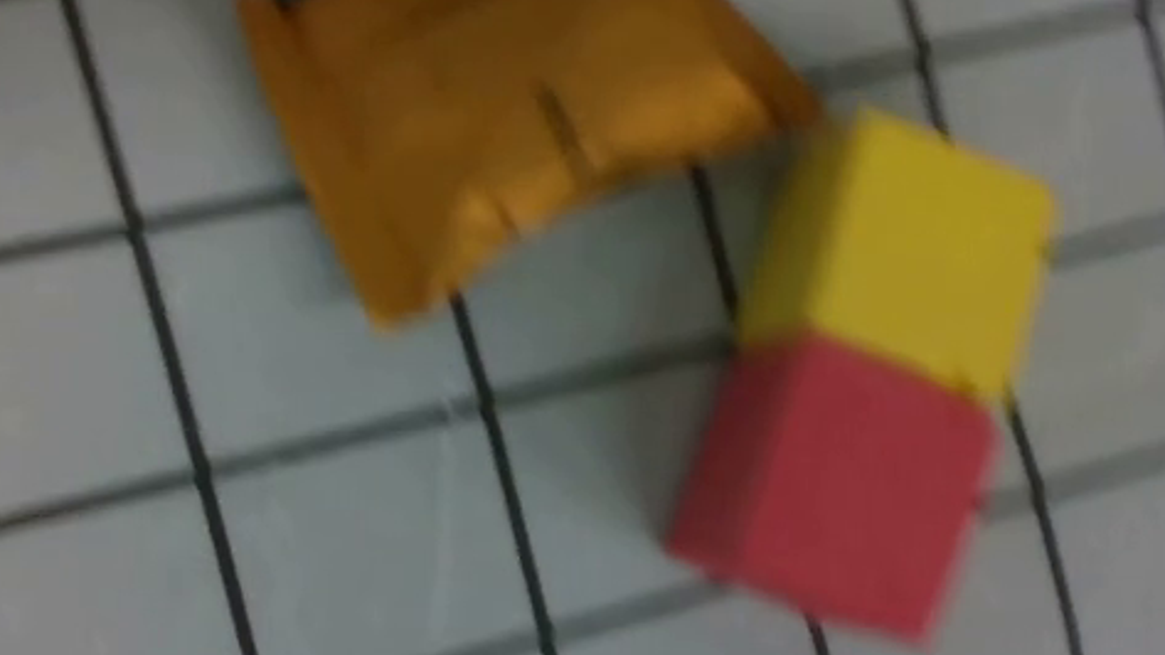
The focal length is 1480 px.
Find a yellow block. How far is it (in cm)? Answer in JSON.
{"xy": [900, 247], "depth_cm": 24.0}
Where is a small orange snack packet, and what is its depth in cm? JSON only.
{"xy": [506, 89], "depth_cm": 24.7}
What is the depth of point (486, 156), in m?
0.246
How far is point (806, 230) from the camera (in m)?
0.251
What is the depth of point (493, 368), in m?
0.259
